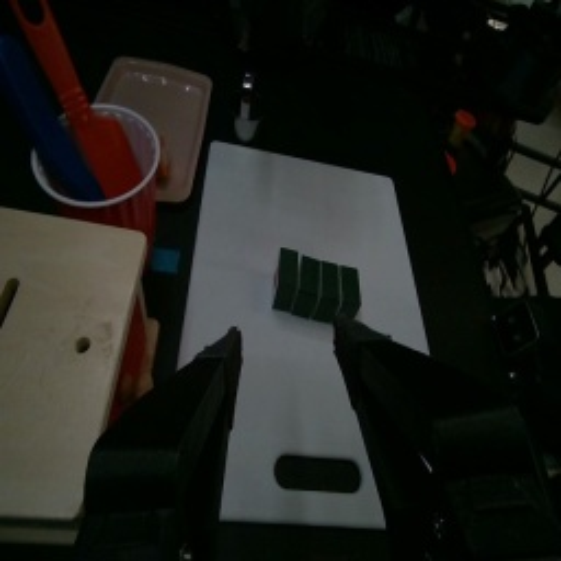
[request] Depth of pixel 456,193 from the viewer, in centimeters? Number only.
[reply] 55.0
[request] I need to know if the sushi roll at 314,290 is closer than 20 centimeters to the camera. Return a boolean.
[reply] False
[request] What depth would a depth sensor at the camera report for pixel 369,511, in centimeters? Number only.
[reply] 30.3
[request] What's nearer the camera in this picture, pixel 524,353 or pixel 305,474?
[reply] pixel 305,474
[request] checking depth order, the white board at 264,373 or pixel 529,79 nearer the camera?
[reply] white board at 264,373
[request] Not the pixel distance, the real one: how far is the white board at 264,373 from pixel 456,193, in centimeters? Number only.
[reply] 41.2
